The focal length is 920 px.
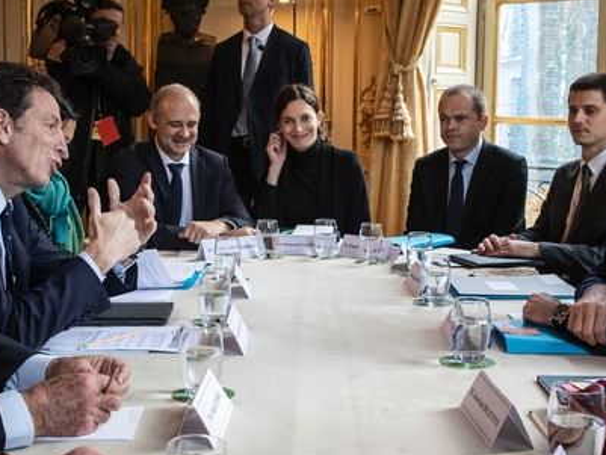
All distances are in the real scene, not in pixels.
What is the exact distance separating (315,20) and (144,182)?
3.69 metres

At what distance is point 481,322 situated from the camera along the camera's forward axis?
6.12 ft

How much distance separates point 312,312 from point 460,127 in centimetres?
215

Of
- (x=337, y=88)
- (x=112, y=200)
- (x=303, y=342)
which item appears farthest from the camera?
(x=337, y=88)

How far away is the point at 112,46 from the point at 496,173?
82.6 inches

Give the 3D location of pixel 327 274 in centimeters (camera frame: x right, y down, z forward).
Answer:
(8, 15, 301)

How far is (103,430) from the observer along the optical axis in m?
1.44

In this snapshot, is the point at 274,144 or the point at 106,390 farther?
the point at 274,144

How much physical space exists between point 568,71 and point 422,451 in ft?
15.4

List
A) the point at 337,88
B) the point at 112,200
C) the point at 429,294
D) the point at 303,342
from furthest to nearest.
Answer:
the point at 337,88, the point at 112,200, the point at 429,294, the point at 303,342

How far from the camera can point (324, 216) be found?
14.4ft

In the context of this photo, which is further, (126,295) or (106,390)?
(126,295)

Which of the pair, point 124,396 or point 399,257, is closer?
point 124,396

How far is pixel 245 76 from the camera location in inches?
205

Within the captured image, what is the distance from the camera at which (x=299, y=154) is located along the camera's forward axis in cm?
446

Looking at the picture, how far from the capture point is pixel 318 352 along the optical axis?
196 cm

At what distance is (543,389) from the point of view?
5.51 ft

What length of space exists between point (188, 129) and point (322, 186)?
2.32 feet

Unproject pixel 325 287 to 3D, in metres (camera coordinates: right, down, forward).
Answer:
(0.07, 0.18, 2.75)

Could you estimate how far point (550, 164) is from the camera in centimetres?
575

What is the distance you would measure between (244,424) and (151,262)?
1320 mm

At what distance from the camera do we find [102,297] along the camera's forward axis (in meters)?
2.21

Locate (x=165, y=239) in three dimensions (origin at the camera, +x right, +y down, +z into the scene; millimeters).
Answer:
(-540, 48, 3622)
